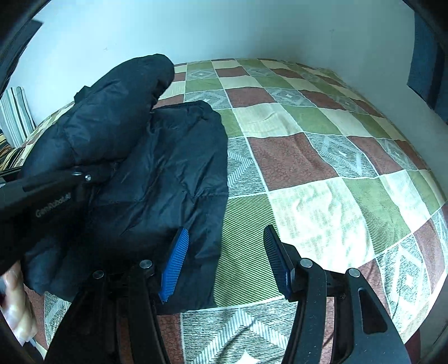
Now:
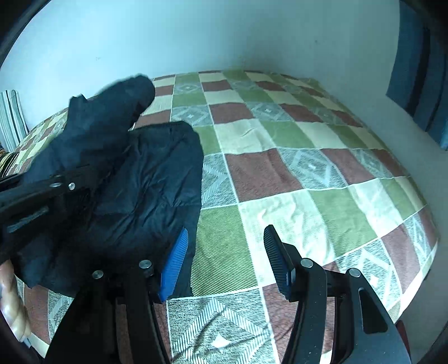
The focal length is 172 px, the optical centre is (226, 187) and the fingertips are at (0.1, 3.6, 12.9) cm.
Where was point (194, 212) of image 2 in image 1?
[219, 203]
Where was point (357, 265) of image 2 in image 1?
[394, 263]
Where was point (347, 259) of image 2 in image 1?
[386, 256]
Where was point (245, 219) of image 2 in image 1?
[277, 211]
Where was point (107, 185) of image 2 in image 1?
[117, 170]
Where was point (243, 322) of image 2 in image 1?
[276, 337]
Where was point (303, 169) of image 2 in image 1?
[334, 155]
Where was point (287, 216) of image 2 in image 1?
[324, 206]
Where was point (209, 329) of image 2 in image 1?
[233, 346]
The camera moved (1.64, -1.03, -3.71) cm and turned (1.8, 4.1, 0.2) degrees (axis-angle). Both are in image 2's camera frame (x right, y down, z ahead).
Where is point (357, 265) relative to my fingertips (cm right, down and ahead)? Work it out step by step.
Match in image 1: (394, 263)
Lens distortion: too large to triangulate
Depth ≈ 15.4 cm
Right of the camera ≈ 16.7 cm
Down from the camera ≈ 9.9 cm
From the fingertips = (right, down, depth) − fingertips = (16.7, 9.9, 15.4) − (0.1, 3.6, 12.9) = (16.6, 6.3, 2.5) cm
Is that point where the fingertips would close? no
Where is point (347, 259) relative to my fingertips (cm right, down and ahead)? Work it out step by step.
Match in image 1: (386, 256)
Lens distortion: too large to triangulate
Depth ≈ 16.1 cm
Right of the camera ≈ 15.1 cm
Down from the camera ≈ 8.9 cm
From the fingertips = (right, down, depth) − fingertips = (15.1, 8.9, 16.1) − (0.1, 3.6, 12.9) = (15.0, 5.3, 3.2) cm
Is that point where the fingertips would close? no
